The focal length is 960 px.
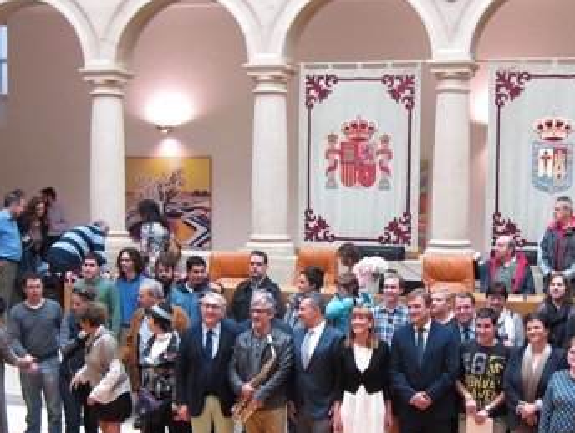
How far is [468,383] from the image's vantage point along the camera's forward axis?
22.2 ft

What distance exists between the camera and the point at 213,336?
7.41m

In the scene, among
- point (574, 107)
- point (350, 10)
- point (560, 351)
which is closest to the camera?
point (560, 351)

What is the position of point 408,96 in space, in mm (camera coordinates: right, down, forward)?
(1577, -1560, 12505)

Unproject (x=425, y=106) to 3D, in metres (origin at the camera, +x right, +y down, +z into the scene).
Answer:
(2.35, -1.88, 16.39)

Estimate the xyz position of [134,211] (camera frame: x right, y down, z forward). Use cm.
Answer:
(-280, -8, 1820)

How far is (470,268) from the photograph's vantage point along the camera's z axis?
1105 cm

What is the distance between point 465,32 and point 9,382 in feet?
22.8

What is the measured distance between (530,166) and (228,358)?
236 inches

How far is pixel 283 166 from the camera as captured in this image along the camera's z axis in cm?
1329

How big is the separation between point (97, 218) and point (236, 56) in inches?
201

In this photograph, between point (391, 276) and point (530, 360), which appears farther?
point (391, 276)

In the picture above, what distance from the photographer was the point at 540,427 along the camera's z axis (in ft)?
19.8

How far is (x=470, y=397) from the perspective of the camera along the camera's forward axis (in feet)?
22.0

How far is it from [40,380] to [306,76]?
6.16 m

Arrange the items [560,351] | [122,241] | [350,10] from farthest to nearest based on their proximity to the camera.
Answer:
1. [350,10]
2. [122,241]
3. [560,351]

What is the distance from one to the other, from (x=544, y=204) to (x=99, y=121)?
644cm

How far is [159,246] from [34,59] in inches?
377

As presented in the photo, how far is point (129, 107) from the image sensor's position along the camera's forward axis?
60.8 ft

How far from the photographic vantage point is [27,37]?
1924 centimetres

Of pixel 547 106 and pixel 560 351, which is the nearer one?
pixel 560 351

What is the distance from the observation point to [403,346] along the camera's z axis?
22.4 ft

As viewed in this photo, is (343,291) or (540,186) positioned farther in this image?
(540,186)
